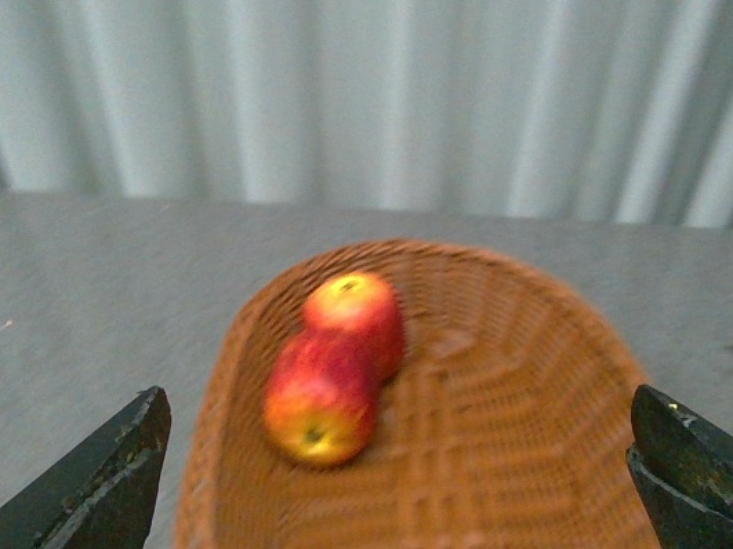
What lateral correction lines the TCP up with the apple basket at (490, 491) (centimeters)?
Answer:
right 7.0 centimeters
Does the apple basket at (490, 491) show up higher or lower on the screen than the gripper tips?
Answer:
lower
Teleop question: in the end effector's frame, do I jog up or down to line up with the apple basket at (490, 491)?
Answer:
down
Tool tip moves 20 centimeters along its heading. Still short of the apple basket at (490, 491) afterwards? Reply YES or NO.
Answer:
NO
